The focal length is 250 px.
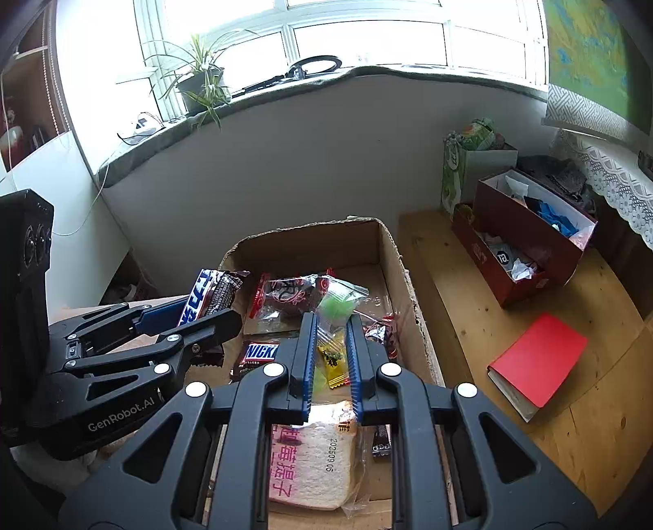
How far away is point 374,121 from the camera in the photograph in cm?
56.5

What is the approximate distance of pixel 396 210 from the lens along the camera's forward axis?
29.70 inches

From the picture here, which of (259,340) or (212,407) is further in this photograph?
(259,340)

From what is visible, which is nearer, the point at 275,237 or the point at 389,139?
the point at 275,237

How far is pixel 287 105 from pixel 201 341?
0.579 meters

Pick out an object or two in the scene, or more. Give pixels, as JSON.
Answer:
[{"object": "green sweet", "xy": [341, 304]}]

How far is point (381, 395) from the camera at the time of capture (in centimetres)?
6.9

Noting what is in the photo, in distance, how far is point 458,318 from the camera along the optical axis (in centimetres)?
47.7

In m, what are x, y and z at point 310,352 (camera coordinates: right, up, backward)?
(-0.006, -0.035, -0.089)

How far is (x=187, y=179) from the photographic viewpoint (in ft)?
2.003

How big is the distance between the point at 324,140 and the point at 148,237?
2.201ft

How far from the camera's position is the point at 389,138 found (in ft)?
1.961

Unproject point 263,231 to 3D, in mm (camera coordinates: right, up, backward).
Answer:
(-195, 80, -754)

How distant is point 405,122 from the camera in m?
0.568

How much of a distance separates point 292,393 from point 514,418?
1.566 ft

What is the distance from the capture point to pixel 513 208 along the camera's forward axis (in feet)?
1.419

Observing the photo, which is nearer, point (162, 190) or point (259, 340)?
point (259, 340)

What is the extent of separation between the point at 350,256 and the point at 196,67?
665mm
